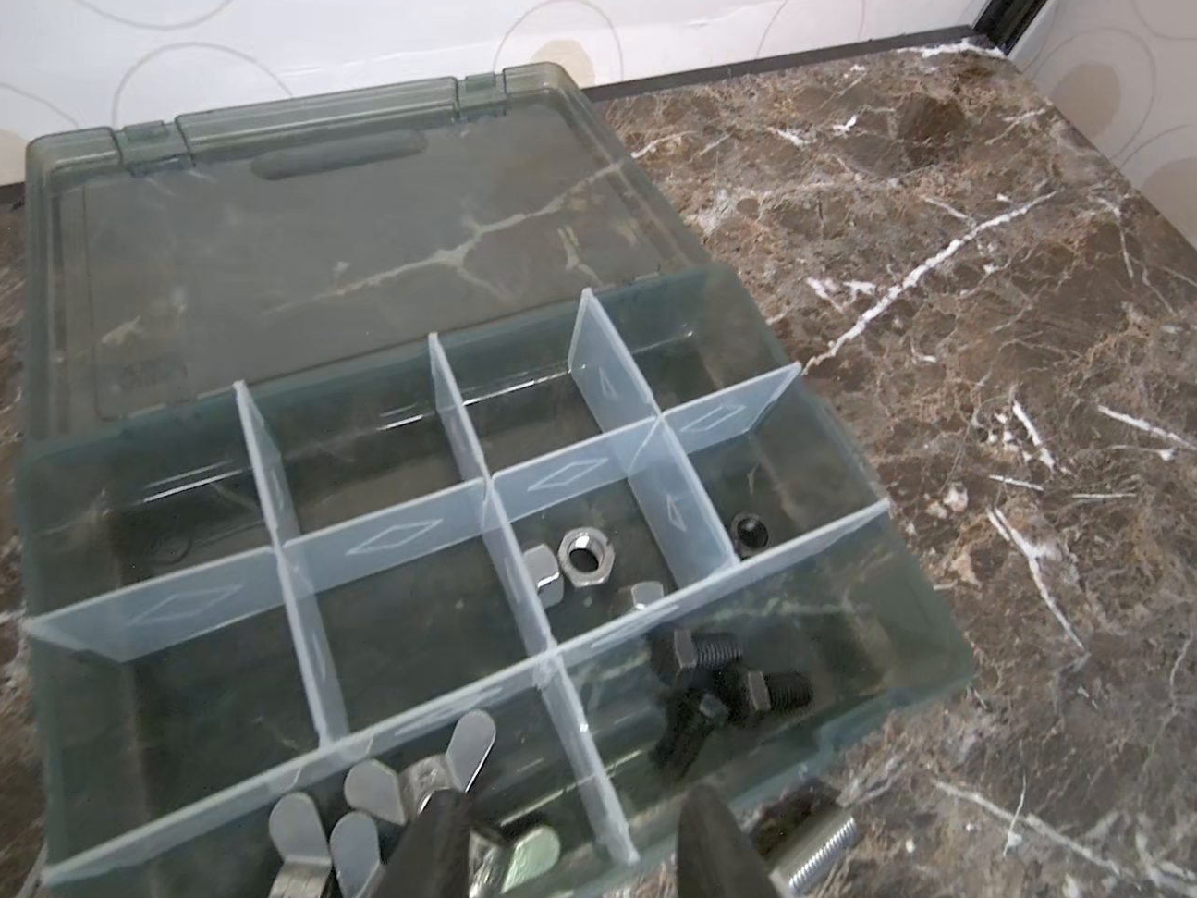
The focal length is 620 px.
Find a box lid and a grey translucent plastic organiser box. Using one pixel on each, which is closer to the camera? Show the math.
Box lid: at (250, 243), depth ≈ 32.5 cm
Grey translucent plastic organiser box: at (280, 559), depth ≈ 20.1 cm
Compare the depths: 20.1 < 32.5
Closer to the camera: grey translucent plastic organiser box
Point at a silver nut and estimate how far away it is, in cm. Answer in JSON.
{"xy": [589, 555], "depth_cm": 27.5}
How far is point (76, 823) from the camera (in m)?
0.180
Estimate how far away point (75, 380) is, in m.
0.280
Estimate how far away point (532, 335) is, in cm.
27.9
